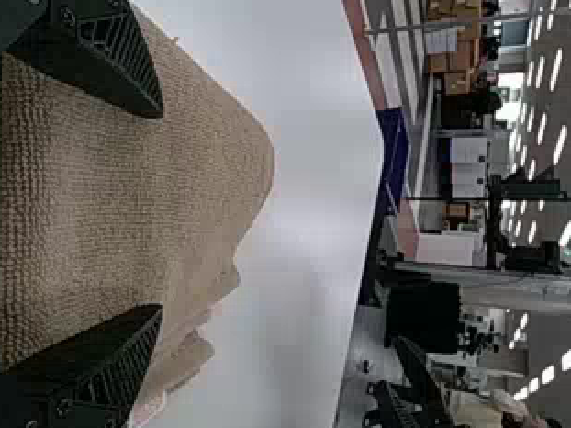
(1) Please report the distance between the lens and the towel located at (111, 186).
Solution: 18.0cm
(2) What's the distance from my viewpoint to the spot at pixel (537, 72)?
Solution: 709.9cm
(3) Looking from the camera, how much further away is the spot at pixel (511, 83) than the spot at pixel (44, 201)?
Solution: 711.4cm
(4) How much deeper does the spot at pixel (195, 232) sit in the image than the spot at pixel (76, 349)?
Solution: 9.0cm
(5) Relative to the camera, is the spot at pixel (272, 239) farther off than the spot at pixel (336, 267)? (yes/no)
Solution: no
